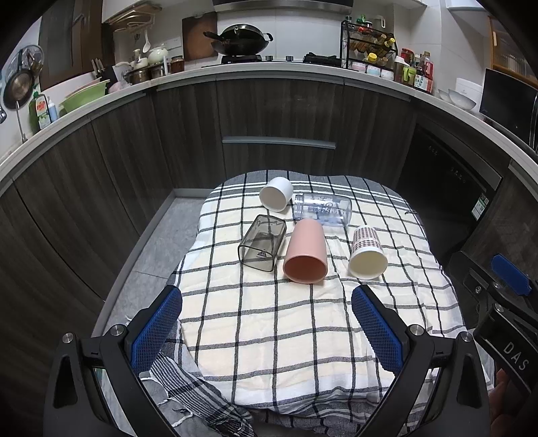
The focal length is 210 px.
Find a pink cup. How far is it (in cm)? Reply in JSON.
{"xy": [305, 251], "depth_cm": 31.2}
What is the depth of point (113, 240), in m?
0.749
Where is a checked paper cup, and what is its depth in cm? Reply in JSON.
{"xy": [367, 253], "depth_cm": 31.7}
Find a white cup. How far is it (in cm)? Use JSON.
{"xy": [276, 194], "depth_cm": 45.3}
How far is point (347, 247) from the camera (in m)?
0.407
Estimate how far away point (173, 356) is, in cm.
23.1
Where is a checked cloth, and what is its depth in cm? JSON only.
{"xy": [286, 329], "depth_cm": 28.8}
